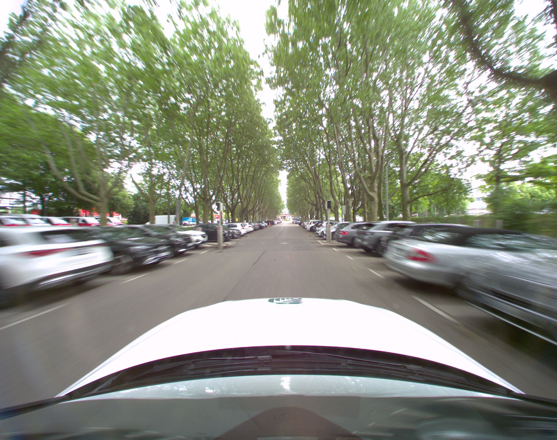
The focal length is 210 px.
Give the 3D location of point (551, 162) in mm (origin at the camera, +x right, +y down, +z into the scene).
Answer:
(31647, -6523, 24511)

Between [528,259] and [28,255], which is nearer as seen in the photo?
[528,259]

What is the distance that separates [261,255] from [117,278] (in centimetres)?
498

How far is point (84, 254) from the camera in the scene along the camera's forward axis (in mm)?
4974

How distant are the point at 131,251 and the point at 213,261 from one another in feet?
8.92

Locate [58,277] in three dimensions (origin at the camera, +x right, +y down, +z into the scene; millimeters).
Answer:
(-4684, 1207, 4354)

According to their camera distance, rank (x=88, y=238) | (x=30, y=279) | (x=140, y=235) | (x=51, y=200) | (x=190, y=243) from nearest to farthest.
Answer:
(x=30, y=279)
(x=88, y=238)
(x=140, y=235)
(x=190, y=243)
(x=51, y=200)

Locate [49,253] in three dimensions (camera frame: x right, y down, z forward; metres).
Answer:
(-4.85, 0.72, 4.34)

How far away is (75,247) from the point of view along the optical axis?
4830 millimetres

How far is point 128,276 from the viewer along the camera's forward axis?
20.5 feet

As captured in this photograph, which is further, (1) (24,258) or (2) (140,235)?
(2) (140,235)

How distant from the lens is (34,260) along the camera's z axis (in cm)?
415

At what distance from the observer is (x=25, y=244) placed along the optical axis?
4269 millimetres

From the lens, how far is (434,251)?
4233 mm

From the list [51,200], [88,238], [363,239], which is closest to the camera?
[88,238]

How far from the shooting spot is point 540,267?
2369 mm

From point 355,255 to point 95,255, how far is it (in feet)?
28.6

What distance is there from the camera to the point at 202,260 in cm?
846

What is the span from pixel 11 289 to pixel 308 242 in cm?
1245

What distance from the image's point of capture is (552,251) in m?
2.82

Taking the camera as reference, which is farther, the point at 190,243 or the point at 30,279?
the point at 190,243

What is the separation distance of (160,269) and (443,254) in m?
7.95

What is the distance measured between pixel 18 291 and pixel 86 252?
121cm
